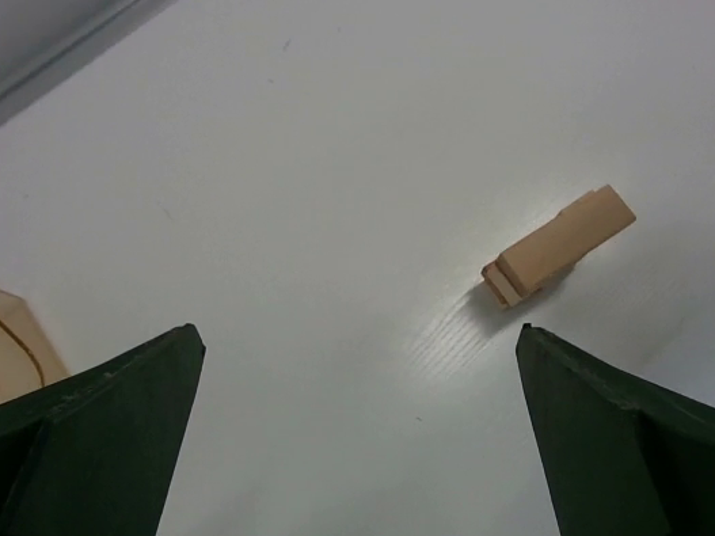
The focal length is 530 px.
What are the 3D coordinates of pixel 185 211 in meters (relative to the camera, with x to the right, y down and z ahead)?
(-0.146, -0.048, 0.457)

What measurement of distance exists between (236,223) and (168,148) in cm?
9.7

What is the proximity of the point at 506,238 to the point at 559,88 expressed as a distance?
5.95 inches

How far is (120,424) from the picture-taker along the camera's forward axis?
4.19 inches

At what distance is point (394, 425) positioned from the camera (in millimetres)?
394

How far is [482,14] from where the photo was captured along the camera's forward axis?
49.3 centimetres

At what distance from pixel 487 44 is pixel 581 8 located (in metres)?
0.097

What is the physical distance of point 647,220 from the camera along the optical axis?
42.5 cm

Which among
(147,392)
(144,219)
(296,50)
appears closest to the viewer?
(147,392)

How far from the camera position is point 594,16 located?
484 mm

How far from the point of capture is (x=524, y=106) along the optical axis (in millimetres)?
462

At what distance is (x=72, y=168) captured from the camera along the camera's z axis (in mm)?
478

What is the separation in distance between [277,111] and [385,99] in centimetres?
9.7

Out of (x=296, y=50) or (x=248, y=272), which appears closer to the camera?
(x=248, y=272)

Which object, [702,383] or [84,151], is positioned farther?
[84,151]

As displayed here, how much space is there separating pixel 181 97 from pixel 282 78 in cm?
9.4

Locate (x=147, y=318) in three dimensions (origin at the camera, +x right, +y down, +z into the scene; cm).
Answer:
(-16.8, 4.0, 43.3)

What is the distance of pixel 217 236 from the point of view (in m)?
0.448

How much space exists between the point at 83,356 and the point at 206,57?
0.286 m

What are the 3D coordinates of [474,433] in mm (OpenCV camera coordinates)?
(87, 123, 388)

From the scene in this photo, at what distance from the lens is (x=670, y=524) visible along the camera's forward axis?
0.071 m

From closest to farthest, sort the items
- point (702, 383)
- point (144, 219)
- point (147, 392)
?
point (147, 392)
point (702, 383)
point (144, 219)
